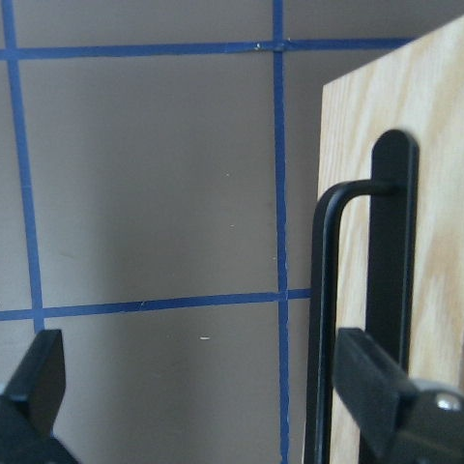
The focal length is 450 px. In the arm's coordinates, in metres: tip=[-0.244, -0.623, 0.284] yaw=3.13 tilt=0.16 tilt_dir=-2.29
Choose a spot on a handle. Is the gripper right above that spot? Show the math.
Handle: pixel (325, 319)
Where the gripper would land: (156, 246)
Offset right in the image ≈ 0.059 m
Offset up in the image ≈ -0.004 m
Image right, in the arm's axes = (cos(yaw), sin(yaw)) = (cos(3.13), sin(3.13)) = (-1.000, 0.012)
Image up, in the arm's axes = (-sin(yaw), cos(yaw)) = (-0.012, -1.000)
Move = offset right × image right + offset up × image up = 0.059 × (-1.000, 0.012) + (-0.004) × (-0.012, -1.000) = (-0.059, 0.005) m
Target = tip + move = (-0.244, -0.623) + (-0.059, 0.005) = (-0.303, -0.618) m
Distance to move = √((-0.059)² + 0.005²) = 0.059 m
Lined up (within 0.02 m)? 0.059 ≥ 0.02, so no
